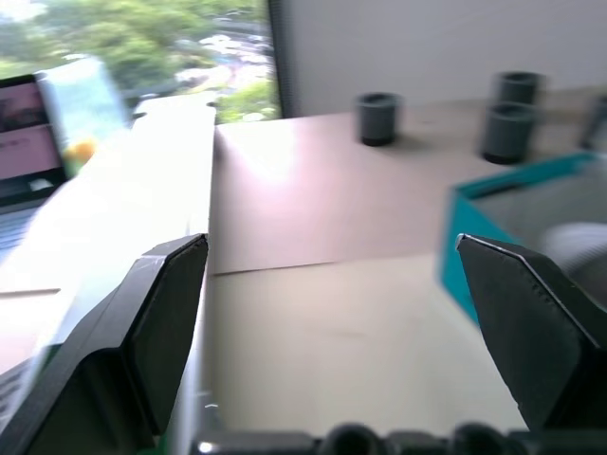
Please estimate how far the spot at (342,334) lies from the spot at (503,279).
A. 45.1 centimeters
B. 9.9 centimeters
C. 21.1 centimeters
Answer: C
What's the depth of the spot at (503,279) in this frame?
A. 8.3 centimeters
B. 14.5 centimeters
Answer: A
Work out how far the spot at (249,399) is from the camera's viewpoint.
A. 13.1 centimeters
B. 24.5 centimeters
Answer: B
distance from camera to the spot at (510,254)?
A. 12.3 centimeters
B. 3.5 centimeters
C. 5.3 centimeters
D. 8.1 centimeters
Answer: D
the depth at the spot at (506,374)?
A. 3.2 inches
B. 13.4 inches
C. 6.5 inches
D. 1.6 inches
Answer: A
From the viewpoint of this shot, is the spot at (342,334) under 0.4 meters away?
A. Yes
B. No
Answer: A
